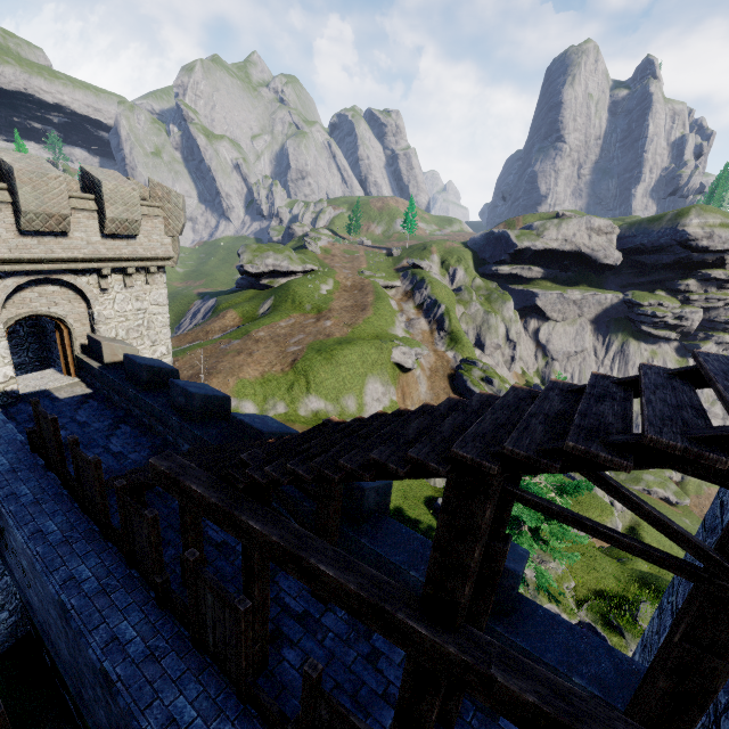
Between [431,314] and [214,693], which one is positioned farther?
[431,314]

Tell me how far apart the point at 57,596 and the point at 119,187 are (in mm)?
13501

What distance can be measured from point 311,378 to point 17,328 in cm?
2339

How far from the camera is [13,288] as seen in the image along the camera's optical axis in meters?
12.1

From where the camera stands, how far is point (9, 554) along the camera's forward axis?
26.3ft

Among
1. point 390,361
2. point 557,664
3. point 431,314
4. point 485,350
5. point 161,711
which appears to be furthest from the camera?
point 485,350

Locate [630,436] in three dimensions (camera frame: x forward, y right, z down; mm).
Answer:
(2143, 1563, 425)

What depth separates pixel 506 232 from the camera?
7025 centimetres

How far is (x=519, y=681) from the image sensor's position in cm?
279

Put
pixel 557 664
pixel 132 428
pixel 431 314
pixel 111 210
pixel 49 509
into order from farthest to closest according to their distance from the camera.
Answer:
pixel 431 314
pixel 111 210
pixel 132 428
pixel 49 509
pixel 557 664

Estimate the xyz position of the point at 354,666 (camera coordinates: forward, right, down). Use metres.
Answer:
(6.06, -0.16, 5.03)

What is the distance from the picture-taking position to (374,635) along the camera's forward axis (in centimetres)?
658

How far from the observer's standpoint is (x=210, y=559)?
7.66m

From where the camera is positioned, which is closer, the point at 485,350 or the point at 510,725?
the point at 510,725

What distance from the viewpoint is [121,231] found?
46.2ft

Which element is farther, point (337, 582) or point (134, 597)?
point (134, 597)

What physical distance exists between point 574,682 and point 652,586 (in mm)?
22594

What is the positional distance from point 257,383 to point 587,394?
120 ft

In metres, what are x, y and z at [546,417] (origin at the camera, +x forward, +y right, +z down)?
(2.88, 1.43, 0.42)

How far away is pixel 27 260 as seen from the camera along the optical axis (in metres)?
12.0

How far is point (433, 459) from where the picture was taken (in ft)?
9.28

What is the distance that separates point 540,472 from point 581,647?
5.42 m

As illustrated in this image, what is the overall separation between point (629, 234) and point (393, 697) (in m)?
85.6
